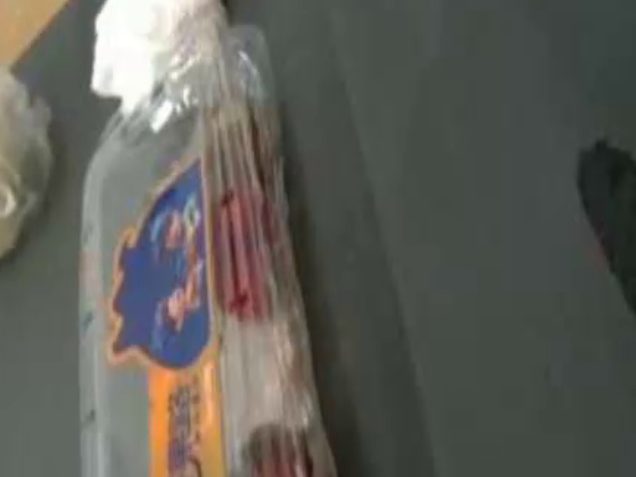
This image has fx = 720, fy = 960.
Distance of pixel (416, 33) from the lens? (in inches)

Around 11.0 in.

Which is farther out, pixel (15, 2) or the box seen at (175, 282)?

Pixel (15, 2) is deeper.

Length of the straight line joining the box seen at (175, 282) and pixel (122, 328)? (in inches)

The distance is about 1.1 in.

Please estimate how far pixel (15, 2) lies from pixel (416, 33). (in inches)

The distance is about 14.1 in.

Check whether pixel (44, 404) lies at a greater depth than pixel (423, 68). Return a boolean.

True

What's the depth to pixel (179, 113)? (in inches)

11.9 in.

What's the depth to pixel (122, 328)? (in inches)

Pixel (122, 328) sits about 10.5 in away.

